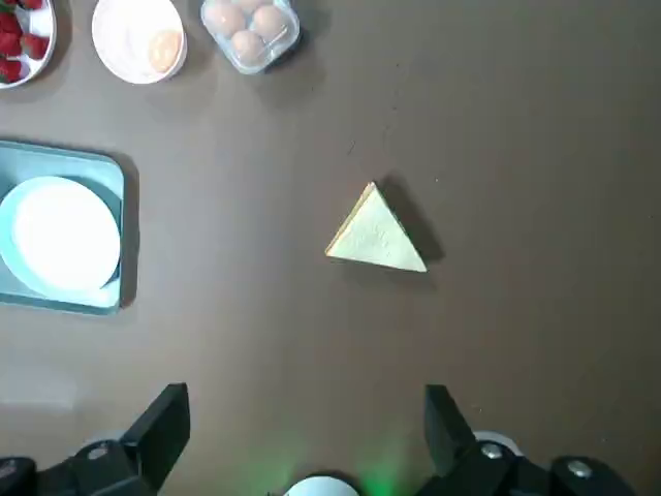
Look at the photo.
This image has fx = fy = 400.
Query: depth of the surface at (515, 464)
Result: 9.2 centimeters
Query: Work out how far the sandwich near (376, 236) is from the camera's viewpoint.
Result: 55.6 centimeters
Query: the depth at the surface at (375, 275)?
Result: 61.6 centimeters
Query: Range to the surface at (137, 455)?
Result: 10.5 centimeters
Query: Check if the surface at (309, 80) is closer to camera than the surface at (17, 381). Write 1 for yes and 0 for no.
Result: 1
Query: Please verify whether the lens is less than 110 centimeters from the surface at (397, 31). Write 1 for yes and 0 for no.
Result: 1
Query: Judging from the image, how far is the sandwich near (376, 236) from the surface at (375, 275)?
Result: 8.4 centimeters
